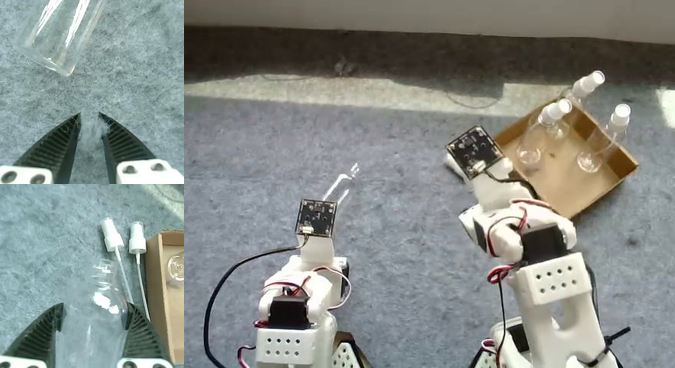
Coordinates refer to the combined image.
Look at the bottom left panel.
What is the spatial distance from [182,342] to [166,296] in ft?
0.29

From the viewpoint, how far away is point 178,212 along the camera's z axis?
10.47 inches

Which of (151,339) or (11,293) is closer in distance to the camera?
(151,339)

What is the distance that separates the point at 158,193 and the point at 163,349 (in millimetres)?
250

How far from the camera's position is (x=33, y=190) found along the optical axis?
22.9 cm

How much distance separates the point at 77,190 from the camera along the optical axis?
0.24 meters

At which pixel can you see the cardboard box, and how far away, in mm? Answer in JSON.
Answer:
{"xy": [157, 299], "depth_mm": 212}

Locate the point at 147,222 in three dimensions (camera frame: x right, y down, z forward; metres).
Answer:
(0.082, -0.078, 0.254)

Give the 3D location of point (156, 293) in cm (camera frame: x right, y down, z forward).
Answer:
(7.9, 2.1, 21.4)

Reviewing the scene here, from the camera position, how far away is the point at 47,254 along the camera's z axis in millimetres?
223

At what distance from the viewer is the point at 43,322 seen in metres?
0.10

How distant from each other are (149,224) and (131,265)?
6.8 centimetres

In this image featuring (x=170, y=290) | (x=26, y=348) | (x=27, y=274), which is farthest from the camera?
(x=170, y=290)

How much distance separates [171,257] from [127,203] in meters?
0.10

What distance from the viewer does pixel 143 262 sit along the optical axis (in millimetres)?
244

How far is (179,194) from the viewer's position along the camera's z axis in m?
0.27

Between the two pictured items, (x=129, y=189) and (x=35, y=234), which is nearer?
(x=35, y=234)

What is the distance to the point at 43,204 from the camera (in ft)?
0.75

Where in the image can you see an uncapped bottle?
[96, 287]
